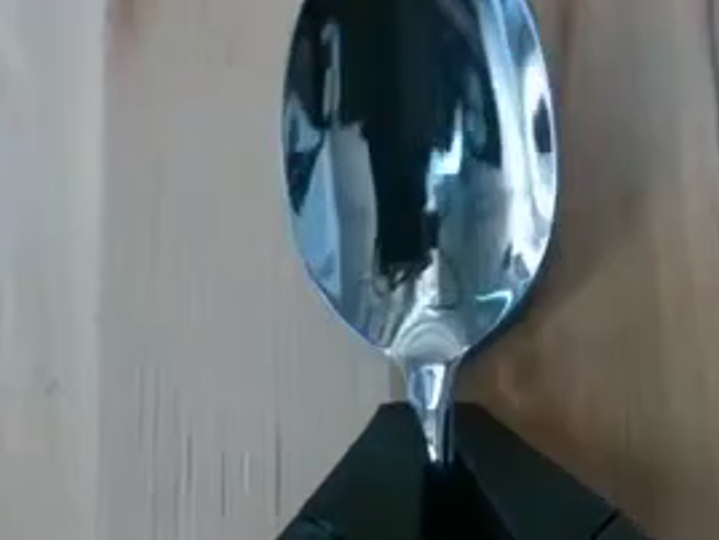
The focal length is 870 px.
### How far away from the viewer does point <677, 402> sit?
10.0 cm

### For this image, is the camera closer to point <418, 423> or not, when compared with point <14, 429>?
yes

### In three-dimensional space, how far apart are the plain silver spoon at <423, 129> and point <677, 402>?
4.3 cm

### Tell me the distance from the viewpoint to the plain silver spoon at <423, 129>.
9.9 cm

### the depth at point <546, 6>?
11.0 cm

